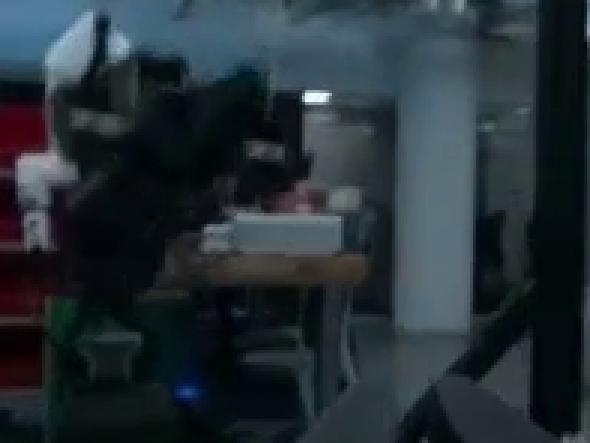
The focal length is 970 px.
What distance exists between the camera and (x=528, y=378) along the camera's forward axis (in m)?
0.849

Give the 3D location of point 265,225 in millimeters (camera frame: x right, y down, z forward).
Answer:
(-75, 14, 2557)

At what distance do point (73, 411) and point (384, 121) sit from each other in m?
4.501

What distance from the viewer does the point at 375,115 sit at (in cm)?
511.8

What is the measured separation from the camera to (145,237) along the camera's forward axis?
690mm

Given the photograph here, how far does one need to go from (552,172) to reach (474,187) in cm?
438.8

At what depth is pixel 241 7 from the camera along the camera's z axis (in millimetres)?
5183

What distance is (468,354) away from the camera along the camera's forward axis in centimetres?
84.0

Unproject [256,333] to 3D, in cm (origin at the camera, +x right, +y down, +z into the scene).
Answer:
(-11.9, 35.5, 305.7)

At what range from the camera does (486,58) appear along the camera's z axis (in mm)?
5255

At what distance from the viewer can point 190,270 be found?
2381mm

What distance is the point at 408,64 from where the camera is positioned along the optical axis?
5.193 metres

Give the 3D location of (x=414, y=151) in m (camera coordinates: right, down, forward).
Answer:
(0.638, -0.368, 5.131)

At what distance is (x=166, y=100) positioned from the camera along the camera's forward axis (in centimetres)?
64.2
